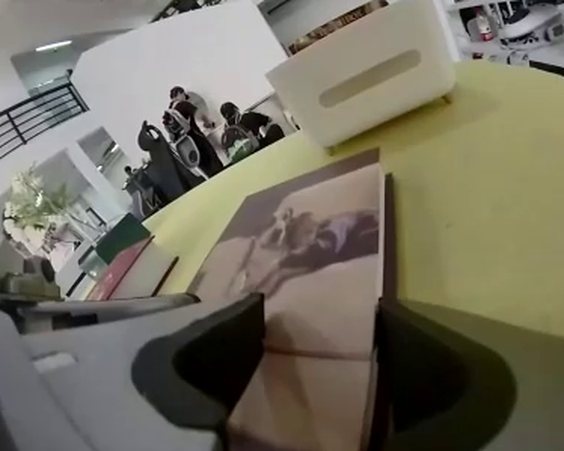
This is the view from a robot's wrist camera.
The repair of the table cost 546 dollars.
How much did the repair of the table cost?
546 dollars

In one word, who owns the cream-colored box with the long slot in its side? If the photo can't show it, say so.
Unknown

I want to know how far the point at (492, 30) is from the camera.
35.4 in

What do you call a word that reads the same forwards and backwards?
A palindrome

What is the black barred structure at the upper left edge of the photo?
It is a railing.

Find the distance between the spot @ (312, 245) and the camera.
4.7 in

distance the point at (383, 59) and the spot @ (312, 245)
7.9 in

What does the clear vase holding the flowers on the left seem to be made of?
It seems to be made of glass.

